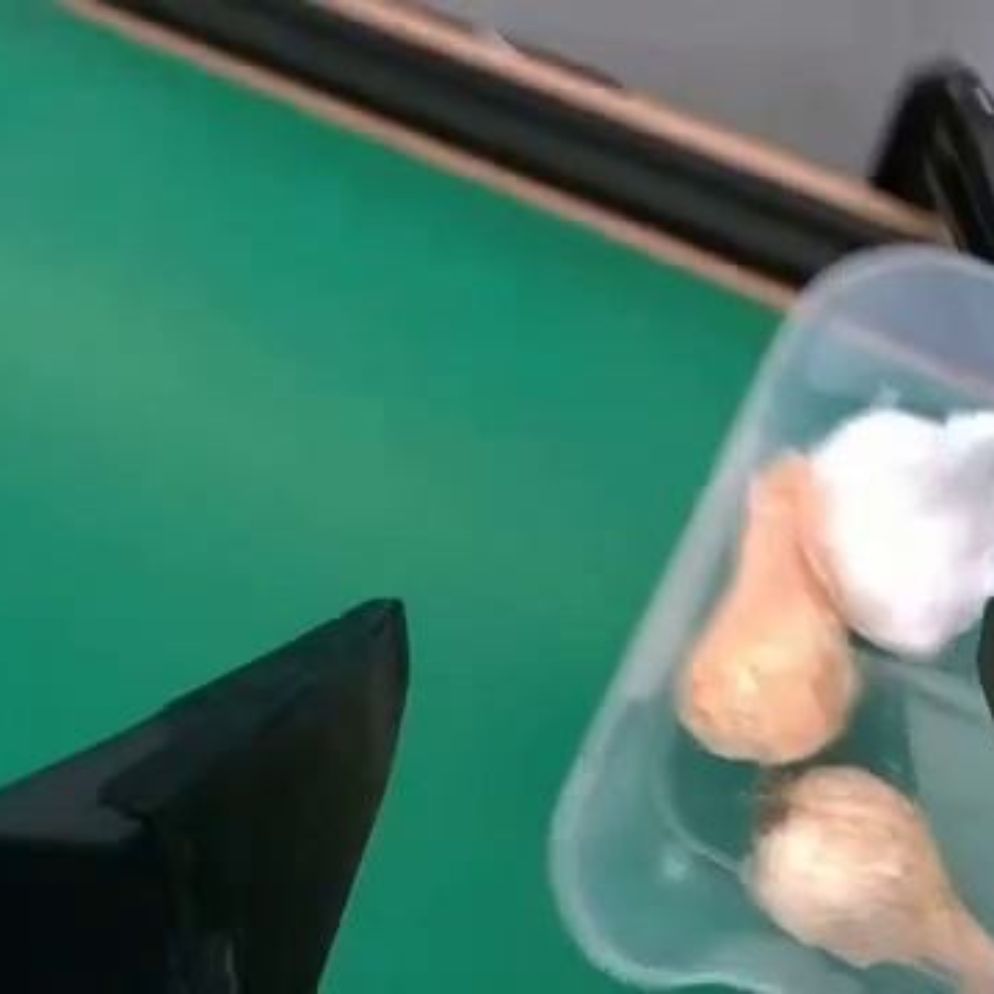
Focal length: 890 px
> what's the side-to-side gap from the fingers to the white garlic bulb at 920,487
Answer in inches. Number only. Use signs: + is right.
2.2
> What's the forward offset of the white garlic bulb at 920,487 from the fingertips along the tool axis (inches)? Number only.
3.1
